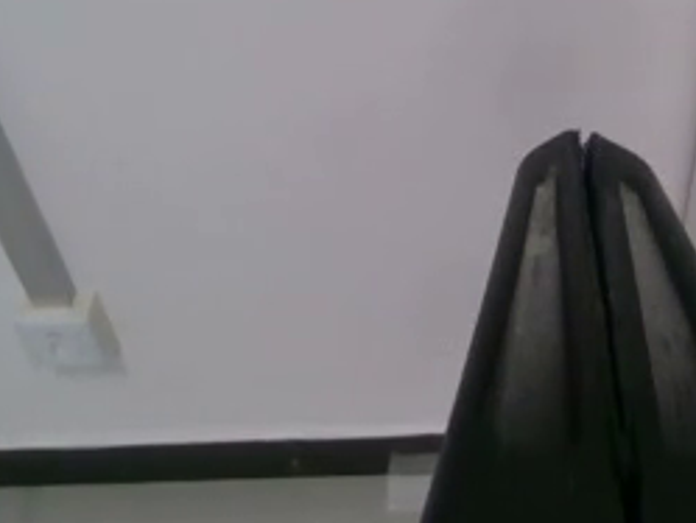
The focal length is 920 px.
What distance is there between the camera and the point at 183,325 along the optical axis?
971 millimetres

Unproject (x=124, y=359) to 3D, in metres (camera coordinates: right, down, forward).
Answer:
(-0.225, 0.099, 1.015)

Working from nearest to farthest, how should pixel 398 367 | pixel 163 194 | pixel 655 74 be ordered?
pixel 655 74 < pixel 163 194 < pixel 398 367

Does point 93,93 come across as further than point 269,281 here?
No

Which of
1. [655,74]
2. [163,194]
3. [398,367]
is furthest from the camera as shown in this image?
[398,367]

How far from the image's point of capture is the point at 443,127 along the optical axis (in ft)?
2.503

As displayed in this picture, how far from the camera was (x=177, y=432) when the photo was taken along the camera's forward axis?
1106 millimetres

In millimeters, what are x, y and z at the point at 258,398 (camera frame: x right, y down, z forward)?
(-93, 148, 1054)

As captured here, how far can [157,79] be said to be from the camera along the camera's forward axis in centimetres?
75.2

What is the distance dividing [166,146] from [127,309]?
21.7 cm

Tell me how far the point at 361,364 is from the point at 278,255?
0.179 m

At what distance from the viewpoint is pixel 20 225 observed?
34.00 inches

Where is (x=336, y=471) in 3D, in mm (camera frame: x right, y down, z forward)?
(-8, 247, 1128)

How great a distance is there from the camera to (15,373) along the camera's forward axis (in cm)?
104.2

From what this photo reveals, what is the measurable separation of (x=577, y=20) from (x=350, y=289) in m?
0.358

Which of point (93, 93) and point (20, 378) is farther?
point (20, 378)

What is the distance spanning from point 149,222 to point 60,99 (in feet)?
0.464

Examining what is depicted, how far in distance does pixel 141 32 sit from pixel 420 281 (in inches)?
13.62

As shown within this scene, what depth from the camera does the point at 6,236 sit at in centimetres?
86.6

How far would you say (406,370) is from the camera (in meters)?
1.003

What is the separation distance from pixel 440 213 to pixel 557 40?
0.675 ft

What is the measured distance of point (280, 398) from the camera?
105.2 cm
